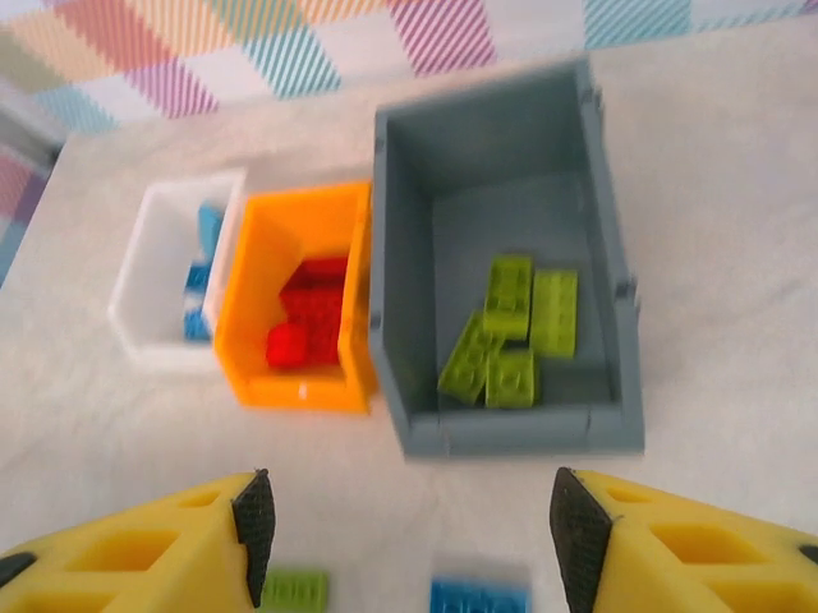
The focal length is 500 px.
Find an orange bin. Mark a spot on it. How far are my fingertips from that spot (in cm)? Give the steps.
Where the fingertips would meet: at (411, 497), depth ≈ 9.3 cm
Orange bin: at (243, 318), depth ≈ 41.7 cm
Ahead = object depth - fingertip depth = 41.7 - 9.3 = 32.4 cm
Right of the fingertips ≈ -13.4 cm
Down from the fingertips ≈ -2.6 cm
Straight-line distance = sqrt(ahead^2 + right^2 + down^2) = sqrt(32.4^2 + (-13.4)^2 + (-2.6)^2) = 35.2 cm
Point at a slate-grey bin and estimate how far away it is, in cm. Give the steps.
Location: (403, 256)
Edge pixels: (490, 80), (511, 454)
Size in pixels = sqrt((511 - 490)^2 + (454 - 80)^2) = 375 px
Actual size ≈ 25.4 cm
Depth = focal length * actual size / size in pixels = 500 * 25.4 / 375 = 33.9 cm
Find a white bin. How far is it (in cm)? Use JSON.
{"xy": [160, 268], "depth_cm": 49.0}
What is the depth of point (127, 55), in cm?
57.3
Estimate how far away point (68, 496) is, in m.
0.492
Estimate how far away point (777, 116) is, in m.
0.389
